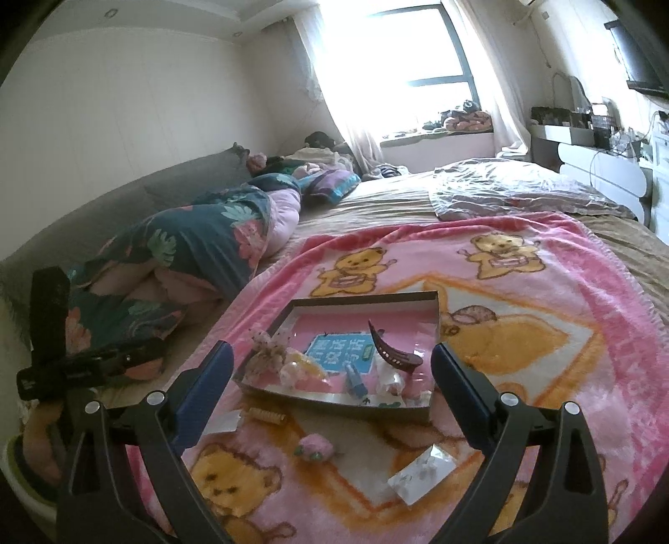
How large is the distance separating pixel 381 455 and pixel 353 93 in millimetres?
3059

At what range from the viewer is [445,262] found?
546mm

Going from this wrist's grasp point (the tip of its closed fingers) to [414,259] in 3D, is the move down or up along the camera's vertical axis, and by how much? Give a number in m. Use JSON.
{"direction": "up", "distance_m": 0.074}

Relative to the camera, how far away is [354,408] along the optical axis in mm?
274

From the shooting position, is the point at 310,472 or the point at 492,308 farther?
the point at 492,308

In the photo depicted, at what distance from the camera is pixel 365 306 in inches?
18.81

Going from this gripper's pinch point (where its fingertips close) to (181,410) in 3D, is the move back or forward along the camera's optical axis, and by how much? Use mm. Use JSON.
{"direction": "back", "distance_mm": 62}

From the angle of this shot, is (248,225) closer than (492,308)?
No

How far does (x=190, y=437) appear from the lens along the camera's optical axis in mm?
67

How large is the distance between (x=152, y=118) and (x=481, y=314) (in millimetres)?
2211

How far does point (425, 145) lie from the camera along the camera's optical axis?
2394 mm

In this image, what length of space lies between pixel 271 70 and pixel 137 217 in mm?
2485

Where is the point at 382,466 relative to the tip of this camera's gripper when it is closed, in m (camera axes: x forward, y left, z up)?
(0.092, -0.055, -0.174)

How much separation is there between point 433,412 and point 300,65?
327.5 cm

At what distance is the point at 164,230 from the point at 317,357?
48.5 cm

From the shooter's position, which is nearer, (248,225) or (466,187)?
(248,225)

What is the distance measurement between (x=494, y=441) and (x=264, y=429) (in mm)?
334

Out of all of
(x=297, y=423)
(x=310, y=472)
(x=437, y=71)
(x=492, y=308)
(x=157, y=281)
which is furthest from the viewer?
(x=437, y=71)

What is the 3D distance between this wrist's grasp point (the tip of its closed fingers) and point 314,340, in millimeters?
341

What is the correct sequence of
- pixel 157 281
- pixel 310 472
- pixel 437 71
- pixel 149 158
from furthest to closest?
pixel 437 71 → pixel 149 158 → pixel 157 281 → pixel 310 472

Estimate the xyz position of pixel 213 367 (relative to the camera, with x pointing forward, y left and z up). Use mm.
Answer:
(95, 50, -39)

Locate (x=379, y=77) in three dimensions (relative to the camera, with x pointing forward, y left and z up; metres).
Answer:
(2.329, -0.557, 2.323)

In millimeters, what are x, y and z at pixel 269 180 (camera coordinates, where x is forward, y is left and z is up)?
(1157, 305, 453)

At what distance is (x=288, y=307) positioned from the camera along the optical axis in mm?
528

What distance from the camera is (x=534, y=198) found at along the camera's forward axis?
0.664m

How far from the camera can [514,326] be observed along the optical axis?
32.3 centimetres

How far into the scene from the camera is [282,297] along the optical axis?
0.638m
